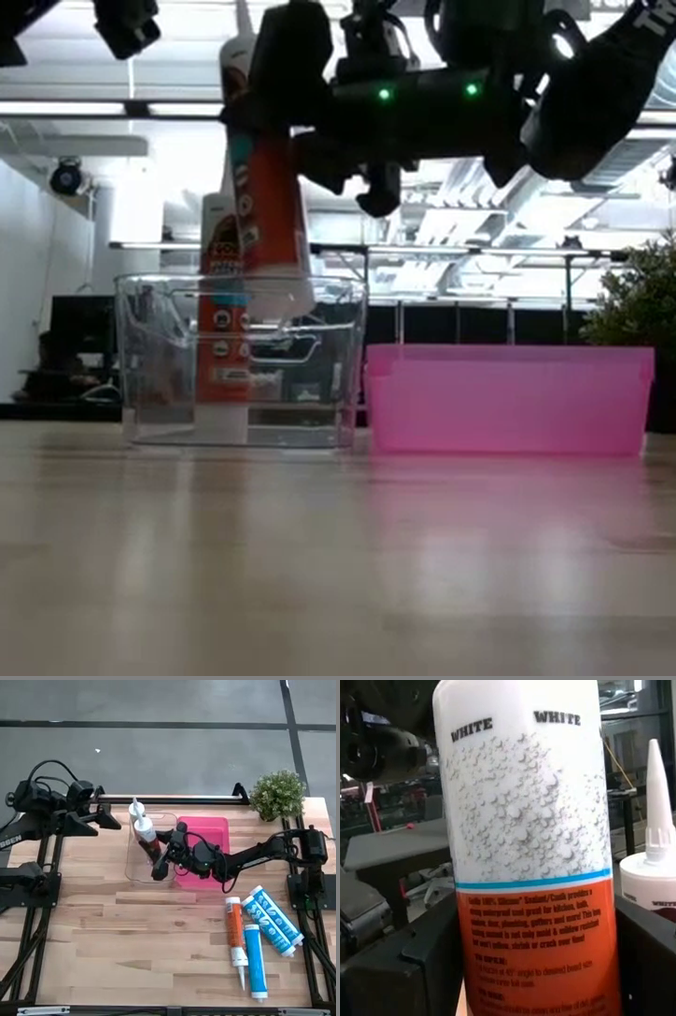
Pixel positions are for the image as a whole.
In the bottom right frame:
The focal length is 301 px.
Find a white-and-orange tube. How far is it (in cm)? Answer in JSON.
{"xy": [526, 848], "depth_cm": 6.9}
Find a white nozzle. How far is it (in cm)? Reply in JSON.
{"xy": [658, 811], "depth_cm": 17.1}
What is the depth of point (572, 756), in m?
0.07
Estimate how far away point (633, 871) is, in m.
0.18
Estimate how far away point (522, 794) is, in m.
0.07
